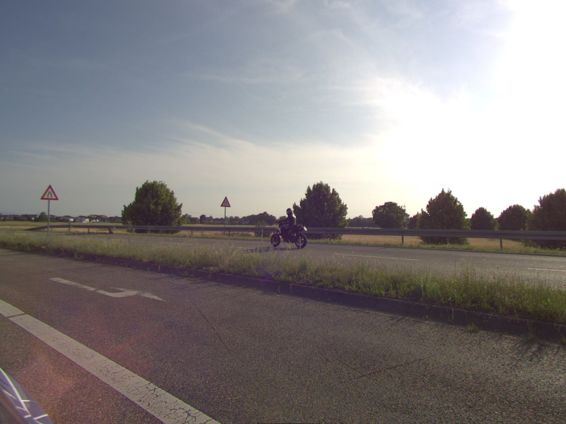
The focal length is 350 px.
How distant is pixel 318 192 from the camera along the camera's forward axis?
3135 centimetres

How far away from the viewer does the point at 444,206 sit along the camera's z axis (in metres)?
31.3

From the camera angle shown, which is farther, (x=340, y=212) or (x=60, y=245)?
(x=340, y=212)

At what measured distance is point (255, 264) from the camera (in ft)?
27.2

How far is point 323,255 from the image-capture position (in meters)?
13.0

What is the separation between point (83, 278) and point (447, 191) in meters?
30.8

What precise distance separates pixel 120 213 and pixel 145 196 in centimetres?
303

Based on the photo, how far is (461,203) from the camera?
3191 centimetres

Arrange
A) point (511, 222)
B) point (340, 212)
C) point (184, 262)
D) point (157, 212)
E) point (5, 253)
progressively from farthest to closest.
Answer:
point (511, 222) → point (157, 212) → point (340, 212) → point (5, 253) → point (184, 262)

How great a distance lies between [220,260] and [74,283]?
3412 mm

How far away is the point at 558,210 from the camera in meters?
34.9

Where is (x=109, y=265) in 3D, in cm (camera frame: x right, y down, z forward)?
(-552, 164, 1138)

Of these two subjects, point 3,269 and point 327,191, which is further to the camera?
point 327,191

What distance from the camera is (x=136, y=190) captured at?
37253mm

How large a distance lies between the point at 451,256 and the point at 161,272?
30.6ft

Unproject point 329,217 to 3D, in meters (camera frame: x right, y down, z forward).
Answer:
(4.05, 0.43, 30.27)

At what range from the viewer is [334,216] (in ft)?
99.7

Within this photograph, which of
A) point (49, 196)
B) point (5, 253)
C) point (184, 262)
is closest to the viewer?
point (184, 262)

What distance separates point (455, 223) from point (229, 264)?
27180 mm

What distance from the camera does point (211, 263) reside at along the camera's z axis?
29.8 ft

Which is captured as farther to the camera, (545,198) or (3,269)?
(545,198)

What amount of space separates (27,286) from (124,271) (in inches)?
90.4

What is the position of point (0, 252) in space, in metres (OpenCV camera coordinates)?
(-13.52, 1.87, 17.30)
